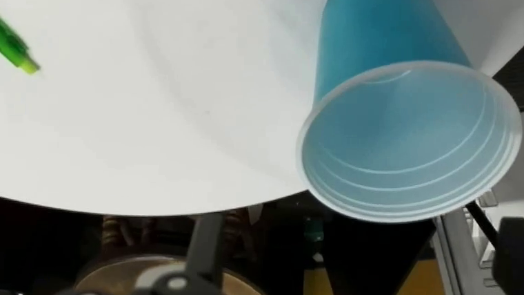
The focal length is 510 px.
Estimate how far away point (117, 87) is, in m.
0.34
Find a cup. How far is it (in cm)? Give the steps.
Location: (401, 92)
Opposite edges: (320, 32), (461, 206)
Apparent span = √((461 − 320)² + (206 − 32)²) = 224 px
Real span ≈ 11.0 cm
Depth = focal length × real span ÷ apparent span = 510 × 11.0 ÷ 224 = 25.0 cm
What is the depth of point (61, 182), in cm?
40.8
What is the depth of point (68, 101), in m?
0.35
